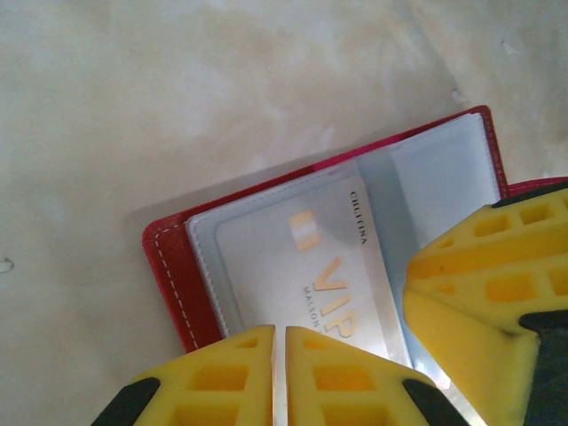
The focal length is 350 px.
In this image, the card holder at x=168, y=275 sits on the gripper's left.
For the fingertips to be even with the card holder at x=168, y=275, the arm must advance 0.8 cm.
